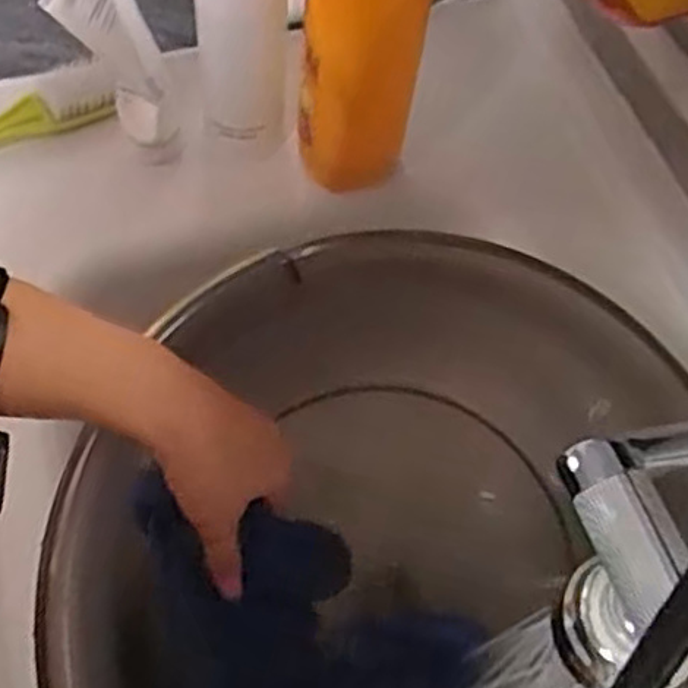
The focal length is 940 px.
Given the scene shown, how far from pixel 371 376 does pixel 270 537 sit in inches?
5.00

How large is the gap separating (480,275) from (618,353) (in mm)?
95

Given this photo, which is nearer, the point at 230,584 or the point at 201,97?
the point at 230,584

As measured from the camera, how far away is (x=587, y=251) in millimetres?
653

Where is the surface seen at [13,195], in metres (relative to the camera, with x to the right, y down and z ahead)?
(-0.236, -0.107, 0.667)

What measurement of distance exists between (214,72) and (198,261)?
0.444 ft

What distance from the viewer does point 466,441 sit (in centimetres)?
63.5

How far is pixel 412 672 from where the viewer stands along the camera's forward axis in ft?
1.803

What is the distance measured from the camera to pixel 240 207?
2.194 feet

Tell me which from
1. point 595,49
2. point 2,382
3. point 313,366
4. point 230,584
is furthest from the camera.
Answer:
point 595,49

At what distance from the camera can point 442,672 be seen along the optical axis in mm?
548

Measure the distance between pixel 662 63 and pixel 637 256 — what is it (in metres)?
0.144

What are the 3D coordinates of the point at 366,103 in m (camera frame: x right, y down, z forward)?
(0.014, -0.153, 0.583)

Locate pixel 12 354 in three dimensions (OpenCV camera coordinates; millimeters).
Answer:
(-137, 4, 389)

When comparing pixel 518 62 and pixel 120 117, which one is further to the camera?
pixel 518 62

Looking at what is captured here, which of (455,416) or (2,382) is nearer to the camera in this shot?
(2,382)

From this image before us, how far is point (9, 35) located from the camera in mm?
857

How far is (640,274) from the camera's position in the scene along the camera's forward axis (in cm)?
63.7

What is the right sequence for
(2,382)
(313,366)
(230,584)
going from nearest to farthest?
1. (2,382)
2. (230,584)
3. (313,366)

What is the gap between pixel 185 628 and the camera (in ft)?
1.811

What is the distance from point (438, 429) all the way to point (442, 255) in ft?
0.522

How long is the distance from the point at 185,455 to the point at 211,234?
288mm

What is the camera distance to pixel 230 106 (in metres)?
0.657
